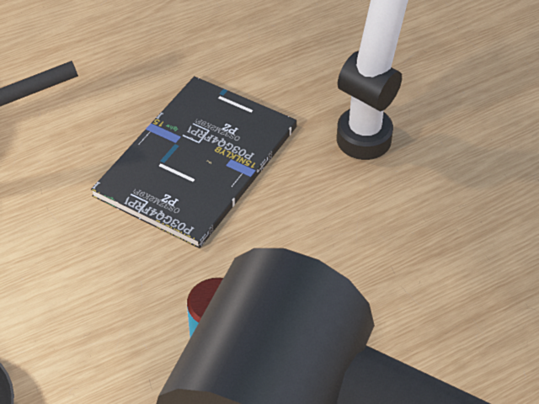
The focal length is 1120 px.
viewer distance to the book located at column 194, row 161 ... 5 ft
range the spot at column 248, row 278 to the spot at column 7, row 382 ... 2 ft
distance between the spot at column 160, row 273 and the spot at column 336, row 13 ... 2 ft
the spot at column 7, row 382 rearward offset from the spot at column 248, row 278 ... 2 ft
the spot at column 133, row 204 camera range ... 5 ft
